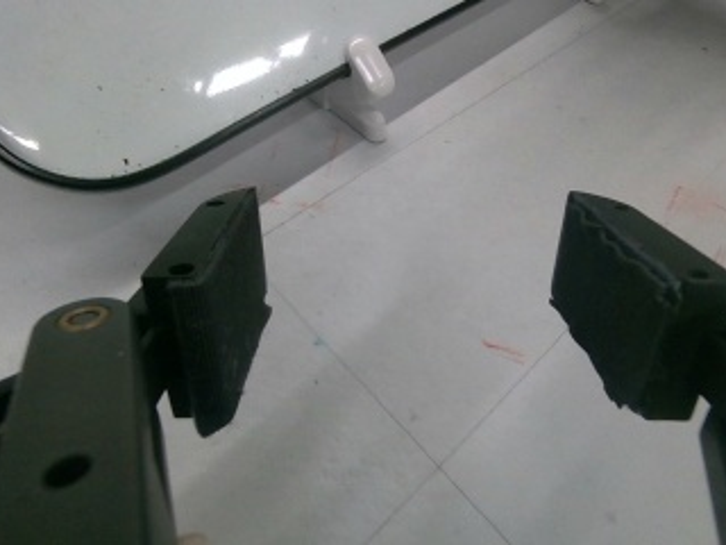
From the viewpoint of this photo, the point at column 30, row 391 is 64 millimetres away.
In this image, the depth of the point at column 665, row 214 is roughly 189 millimetres.
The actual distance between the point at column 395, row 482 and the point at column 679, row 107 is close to 216 millimetres.
